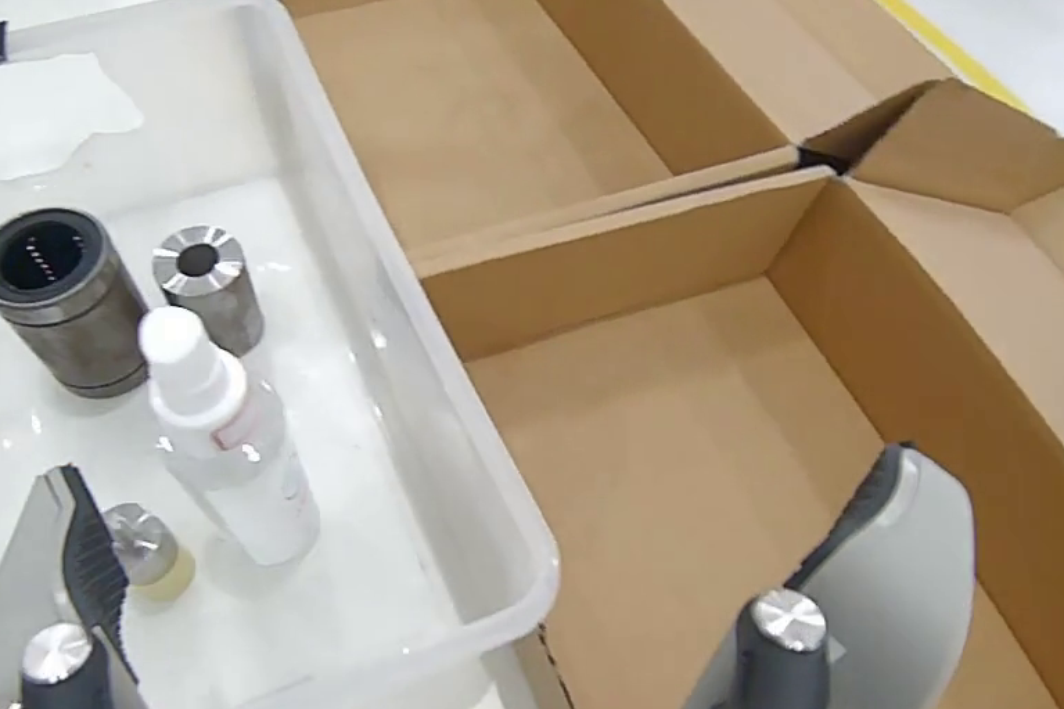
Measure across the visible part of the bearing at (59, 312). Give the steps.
Physical size ~ 5.0 cm
Endpoints: (23, 342), (122, 262)
Size in the image = sqrt((122 - 23)**2 + (342 - 262)**2) = 127 px
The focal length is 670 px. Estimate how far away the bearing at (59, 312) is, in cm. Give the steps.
Distance = focal length * physical size / size in the image = 670 * 5.0 / 127 = 26.4 cm
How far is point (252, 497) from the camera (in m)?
0.209
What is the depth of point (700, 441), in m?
0.311
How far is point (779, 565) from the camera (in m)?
0.286
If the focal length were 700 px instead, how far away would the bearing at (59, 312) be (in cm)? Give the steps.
Distance = focal length * physical size / size in the image = 700 * 5.0 / 127 = 27.6 cm
